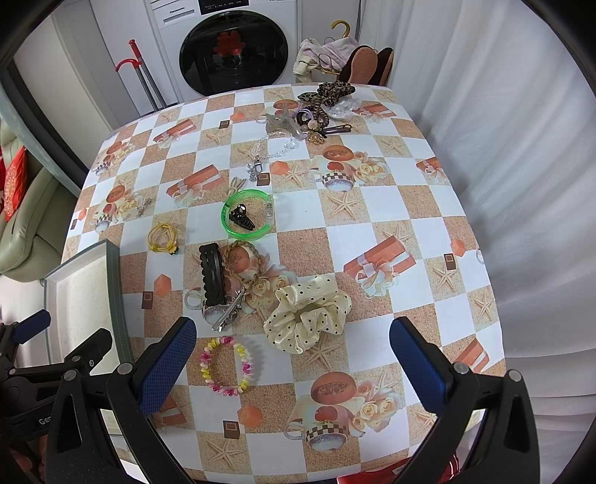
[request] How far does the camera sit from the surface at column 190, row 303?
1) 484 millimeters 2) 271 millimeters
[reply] 2
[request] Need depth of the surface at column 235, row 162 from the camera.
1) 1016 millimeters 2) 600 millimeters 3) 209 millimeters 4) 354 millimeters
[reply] 4
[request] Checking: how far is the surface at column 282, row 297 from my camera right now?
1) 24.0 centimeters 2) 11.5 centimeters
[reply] 1
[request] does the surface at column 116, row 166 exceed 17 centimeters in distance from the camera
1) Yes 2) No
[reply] 1
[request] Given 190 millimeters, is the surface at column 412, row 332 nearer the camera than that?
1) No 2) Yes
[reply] 2
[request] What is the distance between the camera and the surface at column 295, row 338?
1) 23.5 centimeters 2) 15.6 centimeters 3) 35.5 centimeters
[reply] 1
